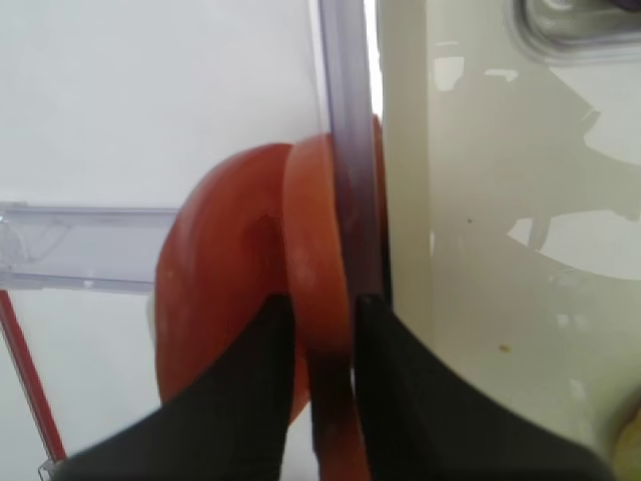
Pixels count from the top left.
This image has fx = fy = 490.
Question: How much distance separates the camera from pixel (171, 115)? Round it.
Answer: The estimated depth of pixel (171, 115) from the camera is 16 cm.

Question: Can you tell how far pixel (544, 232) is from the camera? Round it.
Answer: From where the picture was taken, pixel (544, 232) is about 14 cm away.

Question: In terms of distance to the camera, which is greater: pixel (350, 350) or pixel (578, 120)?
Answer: Of pixel (350, 350) and pixel (578, 120), the camera is farther from pixel (578, 120).

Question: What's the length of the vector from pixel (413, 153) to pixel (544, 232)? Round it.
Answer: Going straight from pixel (413, 153) to pixel (544, 232) covers 4 cm.

